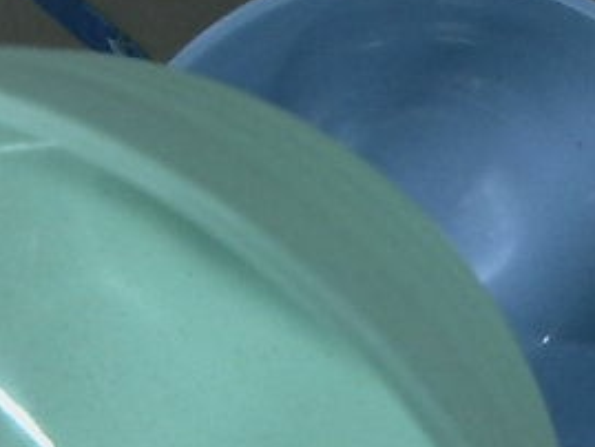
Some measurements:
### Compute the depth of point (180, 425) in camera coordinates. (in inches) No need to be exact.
Approximately 8 inches.

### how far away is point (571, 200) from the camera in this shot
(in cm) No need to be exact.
Approximately 27 centimeters.

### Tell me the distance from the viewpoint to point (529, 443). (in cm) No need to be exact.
Approximately 14 centimeters.

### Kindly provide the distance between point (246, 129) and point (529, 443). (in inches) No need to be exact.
Approximately 2 inches.

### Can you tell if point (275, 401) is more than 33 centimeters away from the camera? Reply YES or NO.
NO.

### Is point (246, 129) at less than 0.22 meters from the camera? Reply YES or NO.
YES.

